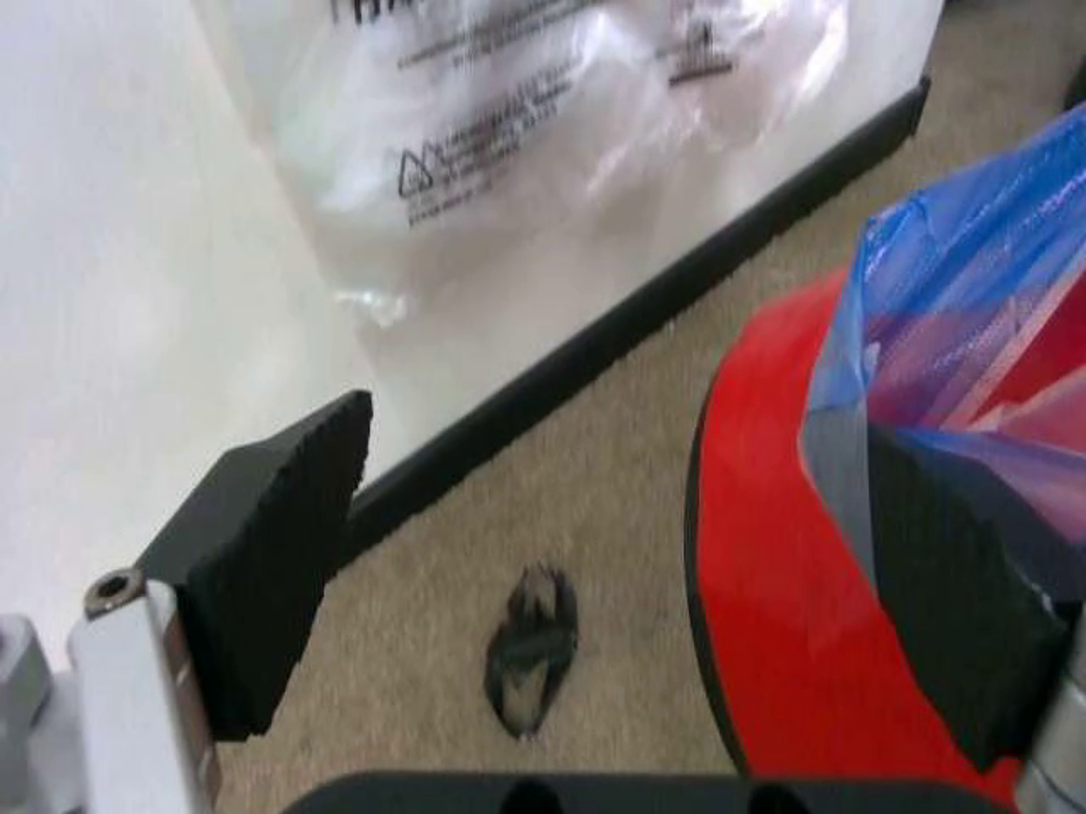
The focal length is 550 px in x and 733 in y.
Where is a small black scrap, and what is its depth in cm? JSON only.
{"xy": [533, 645], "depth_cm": 42.6}
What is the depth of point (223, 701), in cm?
7.8
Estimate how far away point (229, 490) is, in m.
0.09
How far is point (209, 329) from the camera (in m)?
0.32
